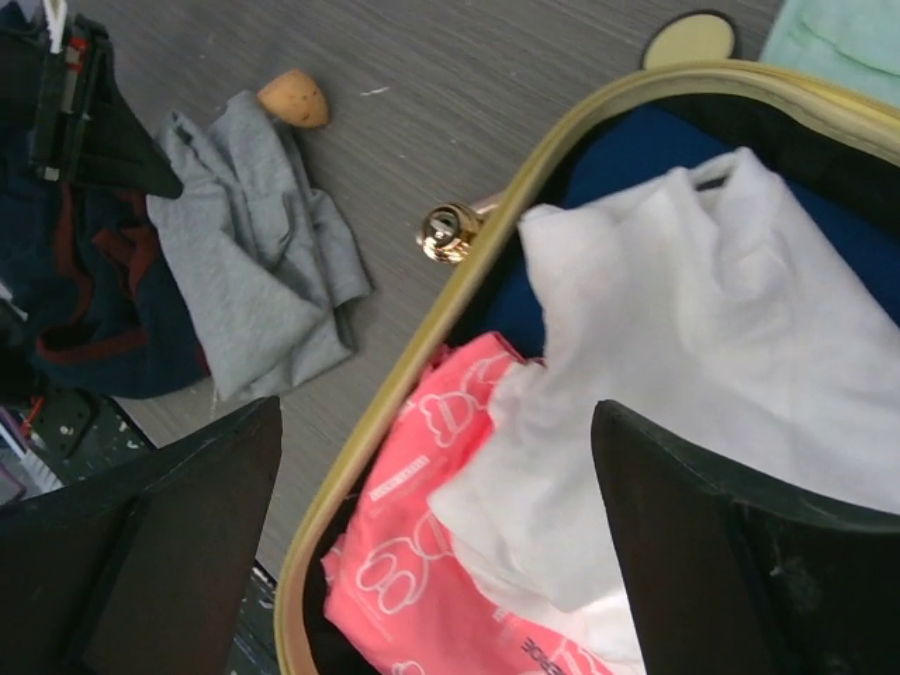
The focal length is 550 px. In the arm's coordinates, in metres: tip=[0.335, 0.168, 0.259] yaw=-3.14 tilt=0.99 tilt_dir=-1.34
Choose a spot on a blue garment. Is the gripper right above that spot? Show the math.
Blue garment: pixel (651, 141)
Where the gripper would land: (516, 401)
Offset right in the picture ≈ 0.063 m
Offset up in the picture ≈ 0.126 m
Picture right, in the arm's axes = (cos(yaw), sin(yaw)) = (cos(-3.14), sin(-3.14)) = (-1.000, -0.002)
Picture up, in the arm's axes = (-sin(yaw), cos(yaw)) = (0.002, -1.000)
Move = offset right × picture right + offset up × picture up = 0.063 × (-1.000, -0.002) + 0.126 × (0.002, -1.000) = (-0.063, -0.126) m
New position = tip + move = (0.335, 0.168) + (-0.063, -0.126) = (0.272, 0.042) m
Distance to move = √((-0.063)² + (-0.126)²) = 0.141 m
Lined up (within 0.02 m)? 0.141 ≥ 0.02, so no
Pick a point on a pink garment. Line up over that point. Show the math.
Pink garment: pixel (401, 601)
Where the gripper would land: (516, 401)
Offset right in the picture ≈ -0.075 m
Offset up in the picture ≈ -0.115 m
Picture right, in the arm's axes = (cos(yaw), sin(yaw)) = (cos(-3.14), sin(-3.14)) = (-1.000, -0.002)
Picture up, in the arm's axes = (-sin(yaw), cos(yaw)) = (0.002, -1.000)
Move = offset right × picture right + offset up × picture up = -0.075 × (-1.000, -0.002) + (-0.115) × (0.002, -1.000) = (0.075, 0.115) m
New position = tip + move = (0.335, 0.168) + (0.075, 0.115) = (0.410, 0.283) m
Distance to move = √(0.075² + 0.115²) = 0.137 m
Lined up before the move (within 0.02 m)? 0.137 ≥ 0.02, so no
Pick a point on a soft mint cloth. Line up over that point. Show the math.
Soft mint cloth: pixel (838, 41)
Where the gripper would land: (516, 401)
Offset right in the picture ≈ 0.169 m
Offset up in the picture ≈ 0.207 m
Picture right, in the arm's axes = (cos(yaw), sin(yaw)) = (cos(-3.14), sin(-3.14)) = (-1.000, -0.002)
Picture up, in the arm's axes = (-sin(yaw), cos(yaw)) = (0.002, -1.000)
Move = offset right × picture right + offset up × picture up = 0.169 × (-1.000, -0.002) + 0.207 × (0.002, -1.000) = (-0.169, -0.207) m
New position = tip + move = (0.335, 0.168) + (-0.169, -0.207) = (0.166, -0.039) m
Distance to move = √((-0.169)² + (-0.207)²) = 0.267 m
Lined up before the move (within 0.02 m)? 0.267 ≥ 0.02, so no
